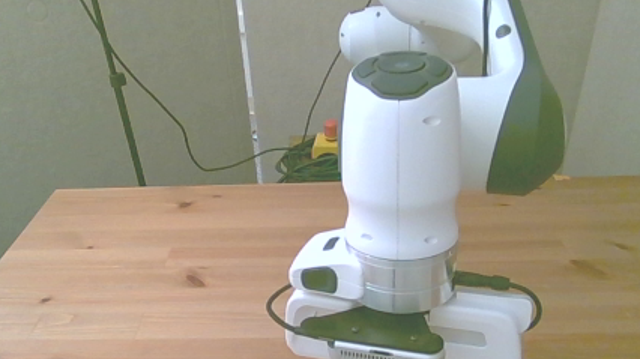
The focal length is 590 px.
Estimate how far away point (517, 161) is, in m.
0.457
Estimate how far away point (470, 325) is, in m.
0.456
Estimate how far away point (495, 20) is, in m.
0.527
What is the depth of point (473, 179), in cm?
47.8
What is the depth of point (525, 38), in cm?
50.8
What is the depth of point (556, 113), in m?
0.456
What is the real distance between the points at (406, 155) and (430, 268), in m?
0.091
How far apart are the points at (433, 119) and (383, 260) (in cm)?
10.7
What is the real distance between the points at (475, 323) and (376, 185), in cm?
14.1
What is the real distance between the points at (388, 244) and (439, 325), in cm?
9.4
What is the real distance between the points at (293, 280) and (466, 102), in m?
0.196
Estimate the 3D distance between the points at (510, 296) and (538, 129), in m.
0.128
